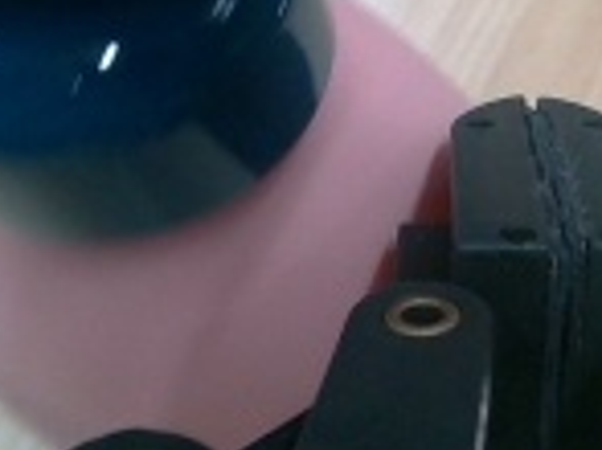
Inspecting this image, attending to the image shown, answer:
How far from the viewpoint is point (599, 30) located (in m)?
0.206

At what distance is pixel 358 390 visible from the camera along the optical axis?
67 millimetres

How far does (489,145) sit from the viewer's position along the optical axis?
0.337 ft

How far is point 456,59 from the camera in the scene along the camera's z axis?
210 millimetres

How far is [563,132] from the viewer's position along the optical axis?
0.343 feet

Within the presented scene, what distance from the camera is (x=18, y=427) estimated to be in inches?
7.63

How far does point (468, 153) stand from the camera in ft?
0.324

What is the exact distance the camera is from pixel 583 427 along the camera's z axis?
0.081 metres

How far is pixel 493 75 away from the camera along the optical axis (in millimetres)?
206
